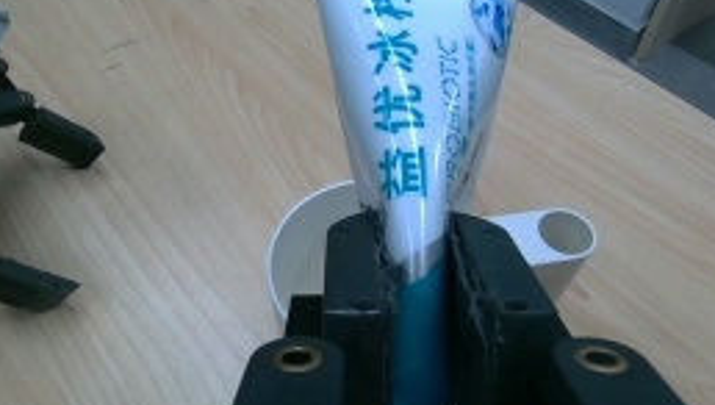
Distance from the white toothpaste tube located at 417,87 to the surface at 663,362? Tell me briefly.
Answer:
0.254 meters or so.
how far away is the surface at 284,84 from the camera in this shot
Tell me briefly.
Answer:
It's about 0.408 meters away.
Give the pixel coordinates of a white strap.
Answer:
I don't see a white strap.
